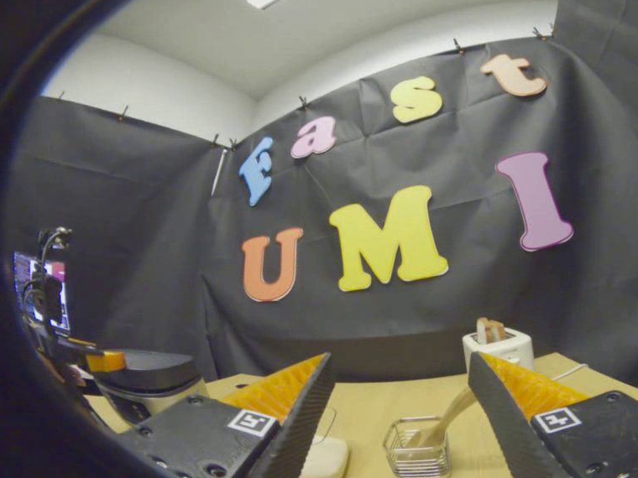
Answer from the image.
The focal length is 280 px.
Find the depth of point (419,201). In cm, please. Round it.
80 centimeters
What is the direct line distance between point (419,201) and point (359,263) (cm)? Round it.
29 centimeters
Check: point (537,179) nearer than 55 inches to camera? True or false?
True
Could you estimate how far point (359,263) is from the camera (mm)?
884 millimeters
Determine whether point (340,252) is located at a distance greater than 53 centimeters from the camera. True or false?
True
